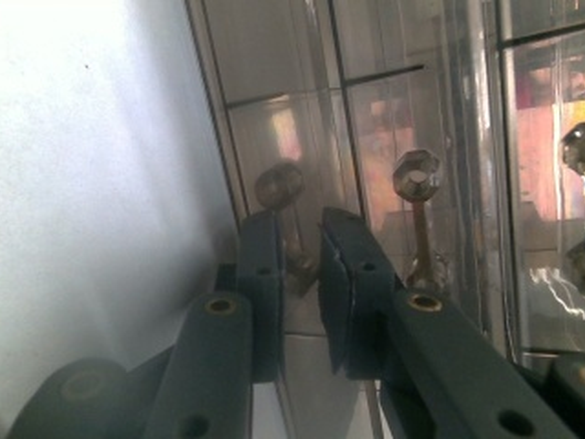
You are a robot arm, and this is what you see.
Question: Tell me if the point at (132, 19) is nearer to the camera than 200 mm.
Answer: yes

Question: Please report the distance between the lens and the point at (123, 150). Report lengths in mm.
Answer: 80 mm

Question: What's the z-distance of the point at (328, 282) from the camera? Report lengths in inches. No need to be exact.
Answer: 3 in

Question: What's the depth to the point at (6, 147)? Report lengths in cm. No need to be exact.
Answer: 6 cm

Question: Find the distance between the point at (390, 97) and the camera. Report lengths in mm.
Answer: 93 mm

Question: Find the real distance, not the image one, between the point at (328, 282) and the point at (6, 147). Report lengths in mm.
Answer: 64 mm

